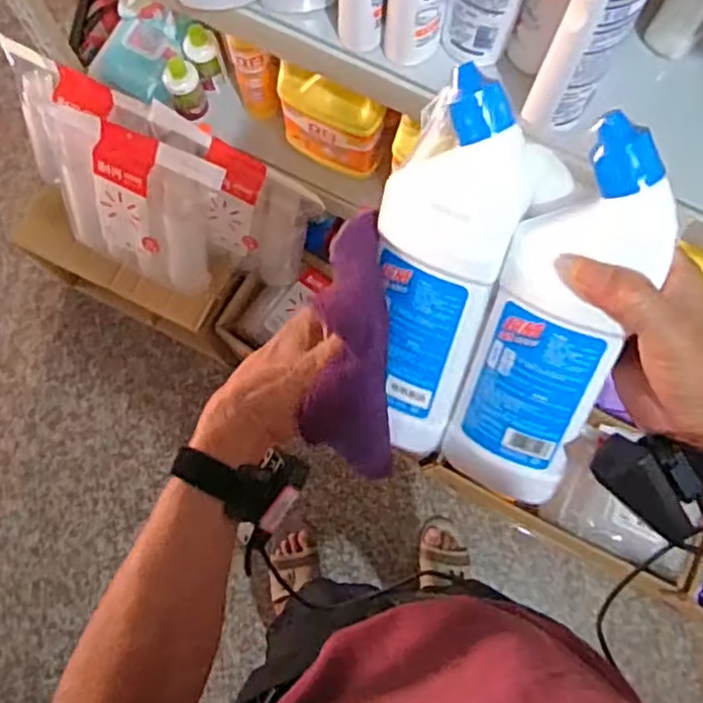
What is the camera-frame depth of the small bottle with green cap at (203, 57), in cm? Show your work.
Edge pixels: (188, 26), (221, 81)
Real size across the line of sight ≈ 9.8 cm
Size in pixels = √((221 - 188)² + (81 - 26)²) = 64 px
Focal length ≈ 690 px
Depth = focal length × real size / size in pixels = 690 × 9.8 / 64 = 105.7 cm
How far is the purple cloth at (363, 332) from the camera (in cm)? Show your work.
Edge pixels: (361, 213), (369, 477)
Real size across the line of sight ≈ 16.9 cm
Size in pixels = √((369 - 361)² + (477 - 213)²) = 264 px
Depth = focal length × real size / size in pixels = 690 × 16.9 / 264 = 44.2 cm
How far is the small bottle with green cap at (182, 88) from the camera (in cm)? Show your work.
Edge pixels: (171, 57), (199, 120)
Real size across the line of sight ≈ 10.4 cm
Size in pixels = √((199 - 171)² + (120 - 57)²) = 69 px
Depth = focal length × real size / size in pixels = 690 × 10.4 / 69 = 104.0 cm
